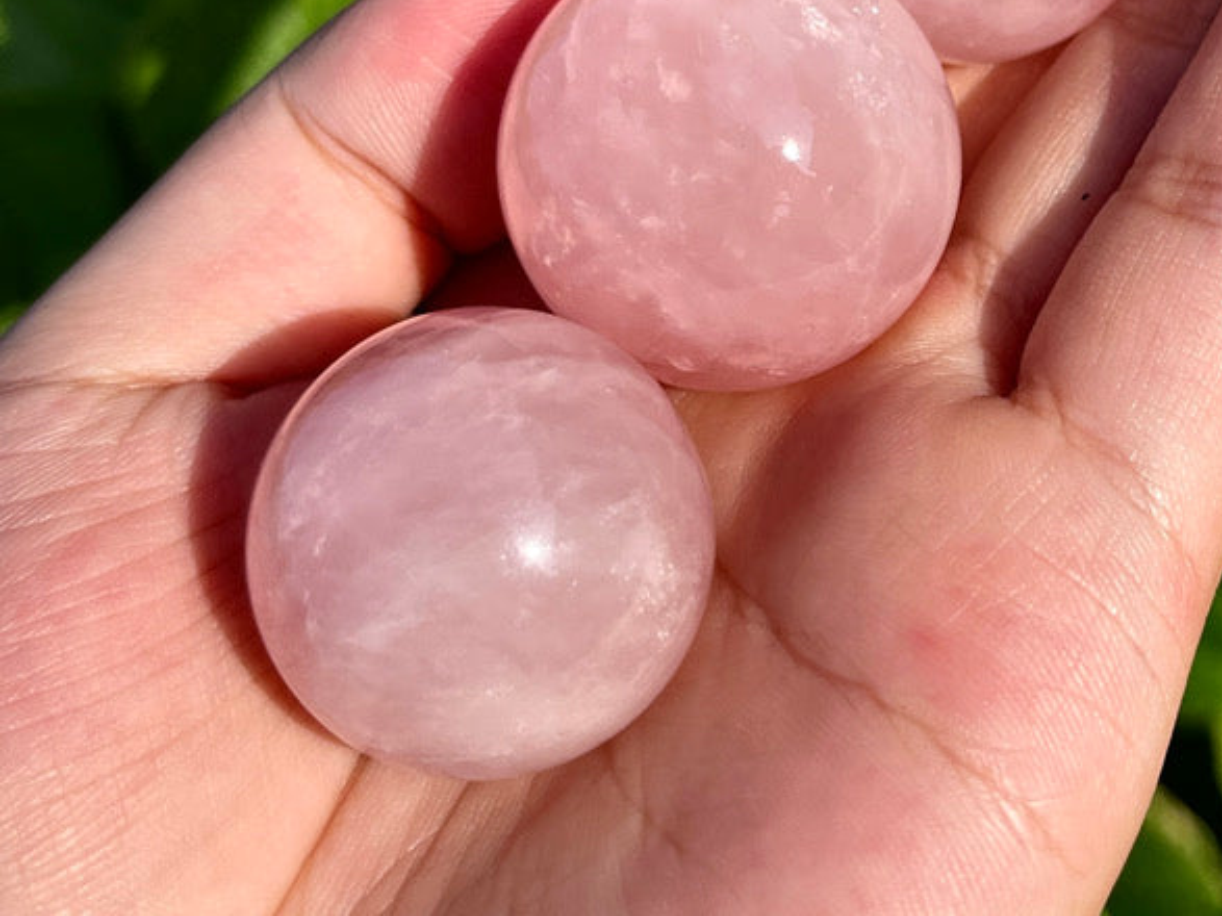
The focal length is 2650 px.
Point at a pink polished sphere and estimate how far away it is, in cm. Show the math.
Pixel: (481, 542)
Edges: (348, 742), (611, 346)
Size in the image = sqrt((611 - 348)**2 + (742 - 346)**2) = 475 px
True size ~ 3.7 cm
Depth = focal length * true size / size in the image = 2650 * 3.7 / 475 = 20.6 cm
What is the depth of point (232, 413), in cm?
22.2
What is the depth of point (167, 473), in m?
0.217
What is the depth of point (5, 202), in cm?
29.4
